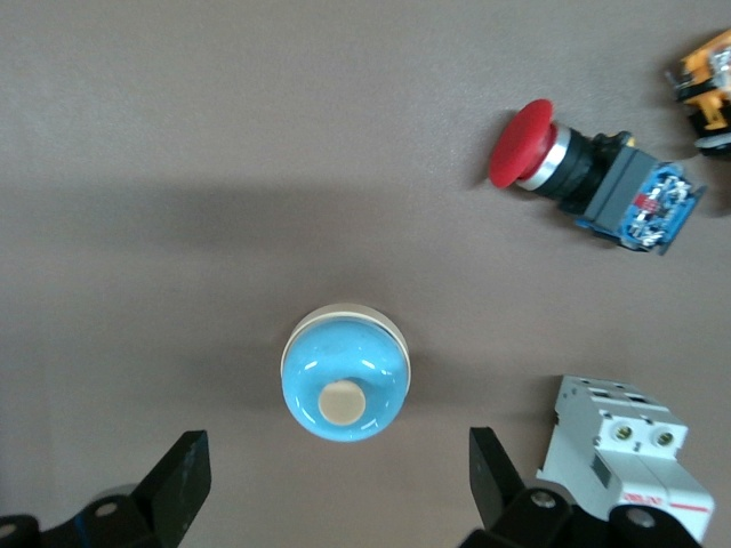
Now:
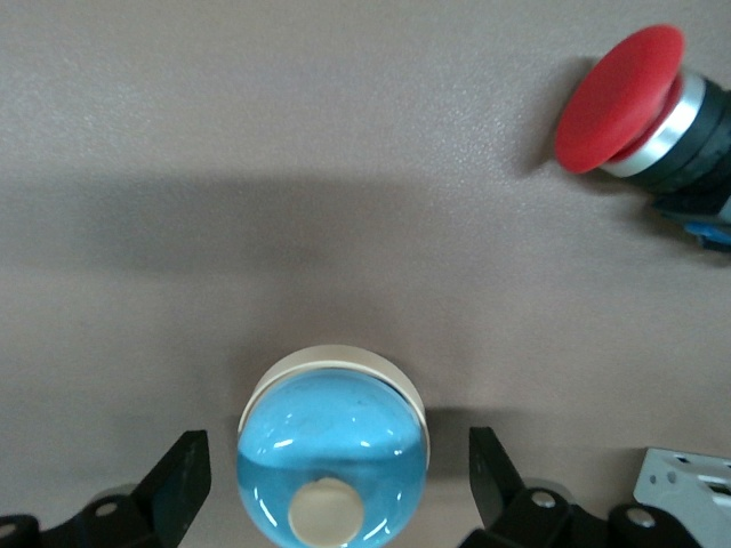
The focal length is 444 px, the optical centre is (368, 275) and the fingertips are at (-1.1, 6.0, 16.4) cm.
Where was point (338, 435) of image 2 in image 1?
[350, 356]
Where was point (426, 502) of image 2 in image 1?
[402, 415]
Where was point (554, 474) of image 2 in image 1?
[500, 395]
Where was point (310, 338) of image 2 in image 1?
[329, 298]
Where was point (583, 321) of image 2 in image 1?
[515, 286]
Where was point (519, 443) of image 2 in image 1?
[474, 373]
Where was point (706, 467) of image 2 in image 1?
[600, 385]
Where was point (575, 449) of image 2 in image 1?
[513, 376]
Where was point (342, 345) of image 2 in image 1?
[351, 303]
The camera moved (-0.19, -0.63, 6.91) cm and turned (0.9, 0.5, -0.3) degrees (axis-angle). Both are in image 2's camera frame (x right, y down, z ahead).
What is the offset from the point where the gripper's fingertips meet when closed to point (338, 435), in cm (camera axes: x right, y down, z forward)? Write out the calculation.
In image 1: (350, 356)
Lens distortion: small
Corrected for the turn = (350, 356) rotated by (-0.9, -0.5, 0.3) degrees = (346, 363)
Shift in y = 363 - 435 = -72 px
Pixels from centre = 363 - 275 = 88 px
Depth = (focal length * move down - pixels from centre * move ahead) / shift = (444 * (-0.63) - 88 * 6.91) / (-72) = (-279.72 - 608.08) / (-72) = -887.8 / (-72) = 12.3 cm
Right of the camera = (x - centre x) * depth / focal length = (338 - 368) * 12.3 / 444 = -0.8 cm
Down from the camera = (y - centre y) * depth / focal length = (435 - 275) * 12.3 / 444 = 4.4 cm
From the fingertips = (right, down, depth) - fingertips = (-0.8, 4.4, 12.3) - (-1.1, 6.0, 16.4) = (0.3, -1.6, -4.1) cm
Between the fingers? no
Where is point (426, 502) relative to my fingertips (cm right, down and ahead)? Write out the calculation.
In image 1: (402, 415)
Lens distortion: small
Corrected for the turn = (402, 415) rotated by (-0.9, -0.5, 0.3) degrees = (398, 423)
Shift in y = 423 - 502 = -79 px
Pixels from centre = 423 - 275 = 148 px
Depth = (focal length * move down - pixels from centre * move ahead) / shift = (444 * (-0.63) - 148 * 6.91) / (-79) = (-279.72 - 1022.68) / (-79) = -1302.4 / (-79) = 16.5 cm
Right of the camera = (x - centre x) * depth / focal length = (426 - 368) * 16.5 / 444 = 2.2 cm
Down from the camera = (y - centre y) * depth / focal length = (502 - 275) * 16.5 / 444 = 8.4 cm
From the fingertips = (right, down, depth) - fingertips = (2.2, 8.4, 16.5) - (-1.1, 6.0, 16.4) = (3.3, 2.4, 0.1) cm
Between the fingers? no
